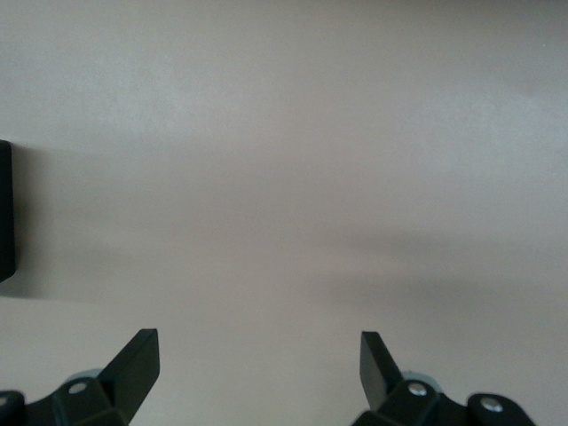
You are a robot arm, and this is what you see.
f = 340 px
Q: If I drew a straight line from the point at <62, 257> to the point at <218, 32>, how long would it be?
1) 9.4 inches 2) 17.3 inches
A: 2)
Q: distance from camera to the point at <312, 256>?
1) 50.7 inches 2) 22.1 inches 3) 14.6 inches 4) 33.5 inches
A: 2)
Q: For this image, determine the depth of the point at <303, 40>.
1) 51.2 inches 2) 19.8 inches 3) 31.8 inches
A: 2)
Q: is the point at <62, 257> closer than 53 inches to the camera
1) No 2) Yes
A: 2)
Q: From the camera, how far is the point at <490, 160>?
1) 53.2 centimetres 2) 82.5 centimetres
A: 1)
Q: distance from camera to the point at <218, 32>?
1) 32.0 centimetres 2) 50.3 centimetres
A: 2)
